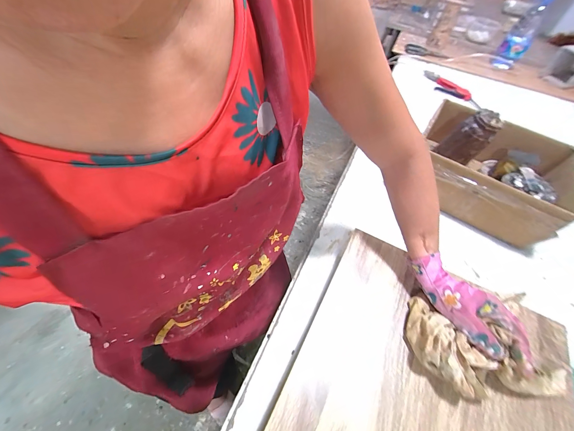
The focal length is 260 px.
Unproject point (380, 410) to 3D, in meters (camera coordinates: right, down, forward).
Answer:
(0.116, 0.241, 0.317)

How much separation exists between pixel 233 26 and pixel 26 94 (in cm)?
11.8

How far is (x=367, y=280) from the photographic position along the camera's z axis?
421 mm

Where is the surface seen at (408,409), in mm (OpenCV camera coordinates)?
(151, 241, 319)

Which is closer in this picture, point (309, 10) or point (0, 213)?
point (0, 213)

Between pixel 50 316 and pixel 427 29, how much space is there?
233.6cm

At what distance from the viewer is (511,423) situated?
0.320 meters

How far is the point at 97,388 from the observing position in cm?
110.2

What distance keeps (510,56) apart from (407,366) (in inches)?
54.26

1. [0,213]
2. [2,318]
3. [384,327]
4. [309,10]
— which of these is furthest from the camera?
[2,318]

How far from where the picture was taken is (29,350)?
1.117 metres

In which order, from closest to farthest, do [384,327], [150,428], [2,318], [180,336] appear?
[180,336] < [384,327] < [150,428] < [2,318]

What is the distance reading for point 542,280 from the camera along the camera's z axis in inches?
19.97

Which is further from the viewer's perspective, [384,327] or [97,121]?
[384,327]

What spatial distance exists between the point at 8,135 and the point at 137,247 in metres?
0.095

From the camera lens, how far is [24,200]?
13.8 cm

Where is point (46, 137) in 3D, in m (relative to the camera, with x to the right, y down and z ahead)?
(-0.123, -0.040, 0.132)

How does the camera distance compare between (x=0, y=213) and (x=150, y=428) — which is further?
(x=150, y=428)

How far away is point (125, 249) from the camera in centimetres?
18.8

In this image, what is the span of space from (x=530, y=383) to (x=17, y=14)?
51.6cm

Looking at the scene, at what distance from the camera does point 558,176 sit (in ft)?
1.843

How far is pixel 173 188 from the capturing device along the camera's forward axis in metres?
0.187

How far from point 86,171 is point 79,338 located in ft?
4.785
